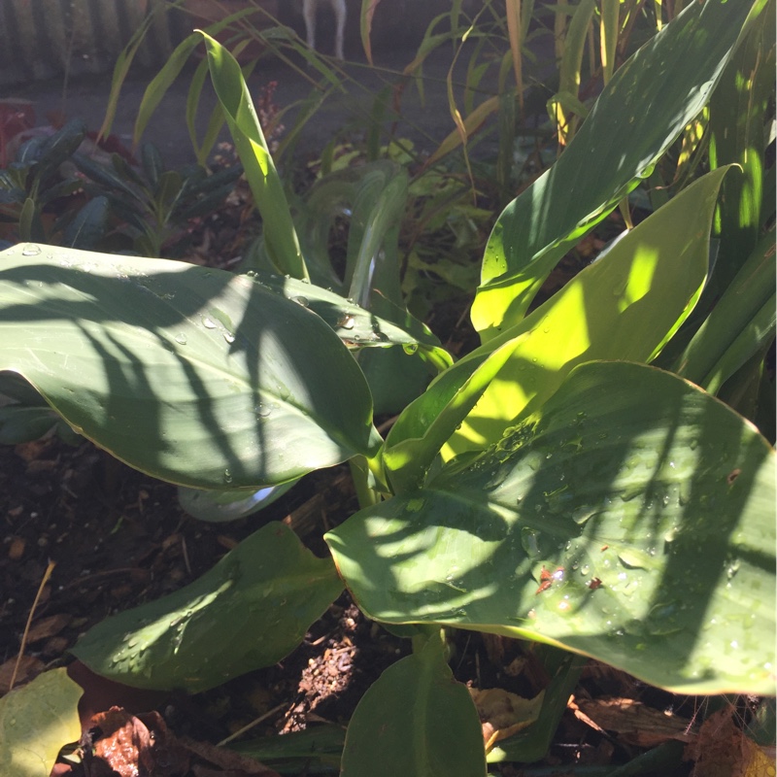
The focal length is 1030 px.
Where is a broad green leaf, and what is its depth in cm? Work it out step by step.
Position in the image: (599, 314)
Edge pixels: (445, 448), (725, 171)
Size in pixels = sqrt((725 - 445)**2 + (448 - 171)**2) = 394 px
Actual size ~ 19.1 cm
Depth = focal length * actual size / size in pixels = 1030 * 19.1 / 394 = 49.9 cm
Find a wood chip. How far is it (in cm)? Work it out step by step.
Position in the image: (633, 721)
Edge pixels: (570, 706), (695, 735)
Size in pixels = sqrt((695 - 570)**2 + (735 - 706)**2) = 128 px
Actual size ~ 7.2 cm
Depth = focal length * actual size / size in pixels = 1030 * 7.2 / 128 = 57.9 cm
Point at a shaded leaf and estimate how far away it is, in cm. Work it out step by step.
Position in the image: (219, 618)
Edge pixels: (92, 670), (333, 567)
Size in pixels = sqrt((333 - 92)**2 + (670 - 567)**2) = 262 px
Actual size ~ 15.0 cm
Depth = focal length * actual size / size in pixels = 1030 * 15.0 / 262 = 59.0 cm
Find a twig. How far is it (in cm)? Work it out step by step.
Position in the image: (29, 621)
Edge pixels: (9, 690), (50, 559)
Size in pixels = sqrt((50 - 9)**2 + (690 - 559)**2) = 137 px
Actual size ~ 9.2 cm
Depth = focal length * actual size / size in pixels = 1030 * 9.2 / 137 = 69.2 cm
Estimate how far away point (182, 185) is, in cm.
79.8
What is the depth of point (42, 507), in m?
0.75
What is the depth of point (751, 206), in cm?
62.3
